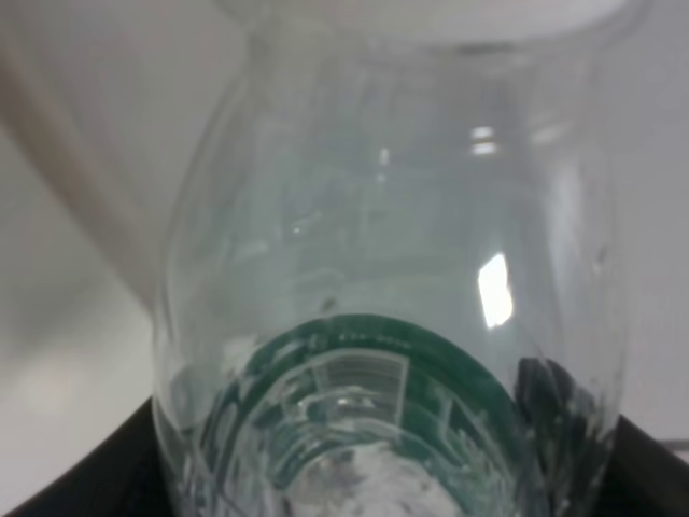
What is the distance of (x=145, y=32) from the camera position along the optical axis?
0.863ft

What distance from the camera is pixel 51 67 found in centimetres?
26.3

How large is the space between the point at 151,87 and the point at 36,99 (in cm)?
4.6

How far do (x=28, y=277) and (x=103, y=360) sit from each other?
0.151 feet

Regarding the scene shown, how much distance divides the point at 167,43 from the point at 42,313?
4.72 inches

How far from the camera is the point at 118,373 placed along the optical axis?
11.10 inches

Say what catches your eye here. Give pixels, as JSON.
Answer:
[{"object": "bottle", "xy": [388, 270]}]

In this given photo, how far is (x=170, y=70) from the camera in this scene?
0.268 meters

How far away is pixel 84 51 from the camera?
26.2 cm

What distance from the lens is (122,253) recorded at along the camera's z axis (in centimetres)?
28.7

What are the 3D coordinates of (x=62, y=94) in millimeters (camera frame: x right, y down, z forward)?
(-115, -67, 268)

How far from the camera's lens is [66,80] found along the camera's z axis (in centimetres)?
26.6

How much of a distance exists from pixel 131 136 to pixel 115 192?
25mm

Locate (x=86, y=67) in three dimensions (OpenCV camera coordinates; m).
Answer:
(-0.104, -0.077, 0.264)

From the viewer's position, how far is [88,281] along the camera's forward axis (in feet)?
0.909
